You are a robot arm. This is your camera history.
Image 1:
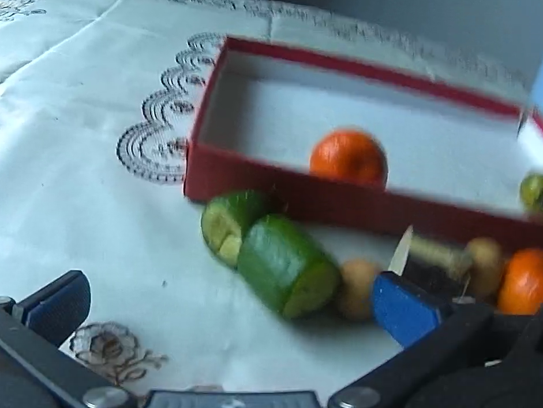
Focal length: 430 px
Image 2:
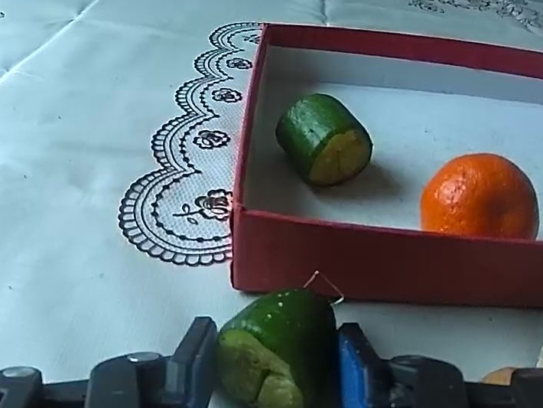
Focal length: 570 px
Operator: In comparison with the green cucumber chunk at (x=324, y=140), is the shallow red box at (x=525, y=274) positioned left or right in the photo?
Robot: right
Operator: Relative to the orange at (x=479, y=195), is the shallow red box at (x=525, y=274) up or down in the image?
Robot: down
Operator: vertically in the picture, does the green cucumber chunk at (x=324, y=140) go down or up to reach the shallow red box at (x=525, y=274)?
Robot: down
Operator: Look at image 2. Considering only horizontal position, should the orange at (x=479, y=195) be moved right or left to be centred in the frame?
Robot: left
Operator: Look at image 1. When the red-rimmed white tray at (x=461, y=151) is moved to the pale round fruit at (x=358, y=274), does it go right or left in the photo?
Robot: left
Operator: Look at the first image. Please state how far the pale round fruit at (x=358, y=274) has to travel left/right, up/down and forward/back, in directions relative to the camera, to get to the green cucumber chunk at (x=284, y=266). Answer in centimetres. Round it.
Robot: 3 cm left, 1 cm up, 1 cm back
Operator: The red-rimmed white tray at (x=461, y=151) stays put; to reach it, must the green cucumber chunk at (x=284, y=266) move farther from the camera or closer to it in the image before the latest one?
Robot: farther
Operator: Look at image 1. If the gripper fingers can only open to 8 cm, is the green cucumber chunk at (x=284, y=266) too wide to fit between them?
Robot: no
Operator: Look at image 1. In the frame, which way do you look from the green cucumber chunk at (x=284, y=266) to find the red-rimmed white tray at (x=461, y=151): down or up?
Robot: up
